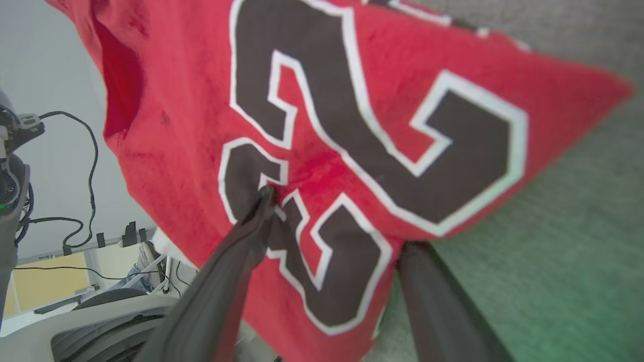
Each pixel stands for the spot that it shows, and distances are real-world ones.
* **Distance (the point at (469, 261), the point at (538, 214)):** 2.3 cm
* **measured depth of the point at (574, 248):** 5.3 cm
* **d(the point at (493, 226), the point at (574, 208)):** 1.8 cm
